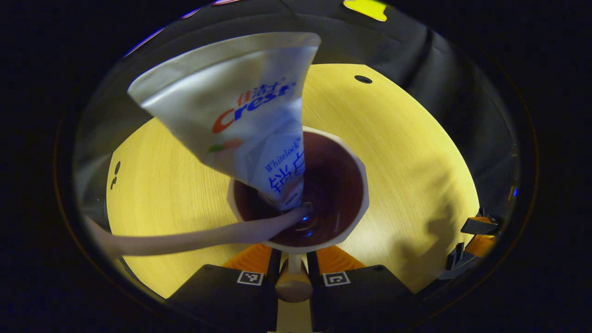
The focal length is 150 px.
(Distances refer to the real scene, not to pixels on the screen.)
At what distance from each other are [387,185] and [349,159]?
0.16 m

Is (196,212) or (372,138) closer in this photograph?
(196,212)

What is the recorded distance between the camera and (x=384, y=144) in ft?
0.74

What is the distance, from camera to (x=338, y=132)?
0.23 m

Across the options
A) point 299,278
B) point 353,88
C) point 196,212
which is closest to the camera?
point 299,278

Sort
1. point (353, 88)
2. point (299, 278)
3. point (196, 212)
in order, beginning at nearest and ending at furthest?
1. point (299, 278)
2. point (196, 212)
3. point (353, 88)

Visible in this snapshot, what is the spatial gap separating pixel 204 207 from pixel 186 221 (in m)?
0.05

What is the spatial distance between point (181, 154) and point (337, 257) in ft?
0.98

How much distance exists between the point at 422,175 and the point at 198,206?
38.5cm

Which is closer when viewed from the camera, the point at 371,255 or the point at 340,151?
the point at 340,151

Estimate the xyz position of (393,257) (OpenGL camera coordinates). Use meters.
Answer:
(0.145, -0.145, -0.144)

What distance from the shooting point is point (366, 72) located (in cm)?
33.5

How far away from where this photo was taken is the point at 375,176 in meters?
0.20

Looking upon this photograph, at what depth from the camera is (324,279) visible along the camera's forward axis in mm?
60

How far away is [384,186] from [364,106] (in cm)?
19.7

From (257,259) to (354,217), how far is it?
0.08m

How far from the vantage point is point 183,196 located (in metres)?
0.19

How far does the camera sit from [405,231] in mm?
161

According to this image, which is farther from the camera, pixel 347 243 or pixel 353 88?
pixel 353 88

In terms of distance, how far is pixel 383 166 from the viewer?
8.18 inches

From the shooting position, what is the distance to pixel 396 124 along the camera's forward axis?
9.68 inches

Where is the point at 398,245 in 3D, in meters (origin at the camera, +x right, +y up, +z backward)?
(0.153, -0.126, -0.153)

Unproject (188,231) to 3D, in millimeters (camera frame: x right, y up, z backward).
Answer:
(-165, -107, -169)
